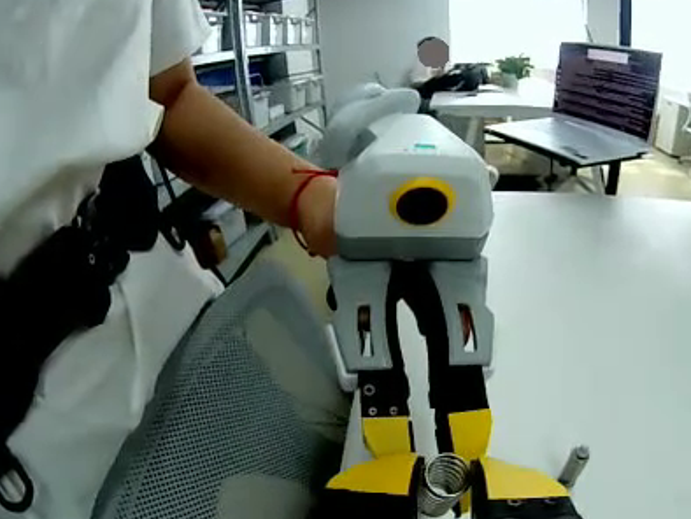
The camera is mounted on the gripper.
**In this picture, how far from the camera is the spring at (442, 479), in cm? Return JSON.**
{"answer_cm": 10.1}

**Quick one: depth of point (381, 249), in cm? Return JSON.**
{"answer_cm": 18.5}

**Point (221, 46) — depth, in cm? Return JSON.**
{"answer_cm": 169.6}

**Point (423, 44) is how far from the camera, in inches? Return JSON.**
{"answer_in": 126.0}

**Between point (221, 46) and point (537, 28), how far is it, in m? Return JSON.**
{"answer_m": 3.259}

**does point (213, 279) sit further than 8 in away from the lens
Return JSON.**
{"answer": true}

